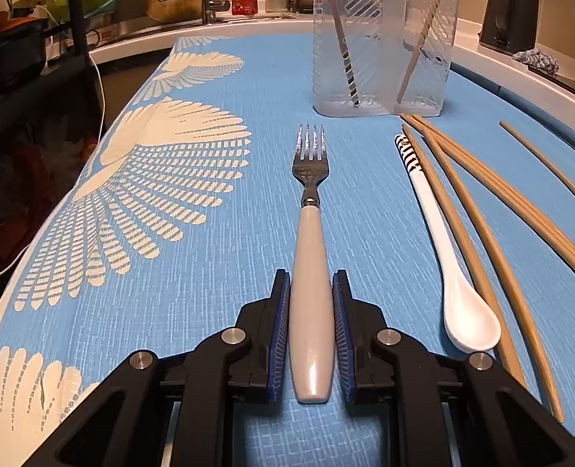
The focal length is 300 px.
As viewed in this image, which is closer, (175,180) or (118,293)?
(118,293)

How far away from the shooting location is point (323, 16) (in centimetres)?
20.6

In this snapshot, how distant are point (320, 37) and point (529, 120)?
12.16 inches

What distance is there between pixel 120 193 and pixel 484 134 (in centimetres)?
32.7

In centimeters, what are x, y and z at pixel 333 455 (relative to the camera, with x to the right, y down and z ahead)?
(1.3, 7.4, 8.0)

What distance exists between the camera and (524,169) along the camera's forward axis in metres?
0.201

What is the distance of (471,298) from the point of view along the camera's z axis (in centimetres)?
10.9

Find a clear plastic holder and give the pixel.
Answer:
(385, 36)

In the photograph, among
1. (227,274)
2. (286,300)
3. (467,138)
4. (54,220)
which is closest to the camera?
(286,300)

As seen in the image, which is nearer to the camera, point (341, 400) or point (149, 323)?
point (341, 400)

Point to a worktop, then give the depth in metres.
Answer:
[212,256], 0.147 metres

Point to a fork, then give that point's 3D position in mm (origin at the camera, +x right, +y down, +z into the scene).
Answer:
(309,228), at (11, -3, 151)

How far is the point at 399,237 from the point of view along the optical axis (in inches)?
5.98

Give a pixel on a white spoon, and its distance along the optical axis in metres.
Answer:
(439, 247), 0.136 metres

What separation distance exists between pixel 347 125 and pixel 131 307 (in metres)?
0.221

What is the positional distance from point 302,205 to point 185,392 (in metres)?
0.125

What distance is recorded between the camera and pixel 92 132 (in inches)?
25.85

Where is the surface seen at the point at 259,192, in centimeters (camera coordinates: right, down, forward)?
(-1.7, -2.5, 18.3)

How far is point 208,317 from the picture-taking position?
0.400ft

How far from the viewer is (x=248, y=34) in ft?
1.962

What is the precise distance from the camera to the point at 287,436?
0.086m
